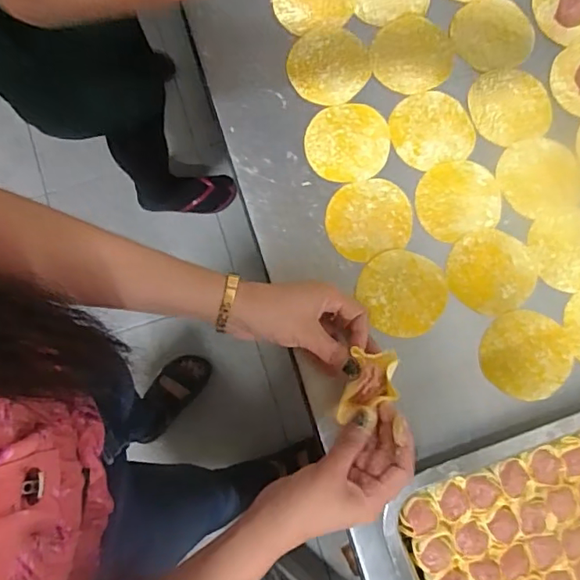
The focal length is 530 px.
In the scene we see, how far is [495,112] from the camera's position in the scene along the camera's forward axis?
53.1 cm

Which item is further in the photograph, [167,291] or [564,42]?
[564,42]

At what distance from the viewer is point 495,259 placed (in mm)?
507

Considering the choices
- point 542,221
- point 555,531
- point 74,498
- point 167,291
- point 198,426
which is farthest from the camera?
point 198,426

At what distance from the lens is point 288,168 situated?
20.61 inches

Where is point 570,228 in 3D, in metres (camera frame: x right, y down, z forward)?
(0.268, -0.059, 0.508)

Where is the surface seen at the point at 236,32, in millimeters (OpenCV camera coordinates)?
(-54, -262, 540)

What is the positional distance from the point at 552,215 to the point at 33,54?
56.9 cm

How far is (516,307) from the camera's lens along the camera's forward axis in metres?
0.502

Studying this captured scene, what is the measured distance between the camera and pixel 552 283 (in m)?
0.504

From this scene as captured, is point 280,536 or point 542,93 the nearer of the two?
point 280,536

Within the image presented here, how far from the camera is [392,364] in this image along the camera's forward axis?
1.433 feet

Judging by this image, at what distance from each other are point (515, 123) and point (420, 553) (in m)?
0.413

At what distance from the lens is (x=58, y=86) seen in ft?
2.121

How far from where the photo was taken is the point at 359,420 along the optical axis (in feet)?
1.286

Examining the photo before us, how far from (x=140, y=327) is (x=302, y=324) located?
947 millimetres

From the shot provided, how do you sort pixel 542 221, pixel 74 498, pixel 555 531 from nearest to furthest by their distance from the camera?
pixel 74 498
pixel 555 531
pixel 542 221

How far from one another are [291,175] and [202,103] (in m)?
0.817

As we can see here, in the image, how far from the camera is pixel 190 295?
40.1 cm

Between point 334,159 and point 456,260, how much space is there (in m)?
0.155

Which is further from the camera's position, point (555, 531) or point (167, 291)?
point (555, 531)

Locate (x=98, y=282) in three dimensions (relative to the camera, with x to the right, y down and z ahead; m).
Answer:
(-0.136, -0.005, 0.376)

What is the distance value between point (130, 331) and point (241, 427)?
1.167 ft
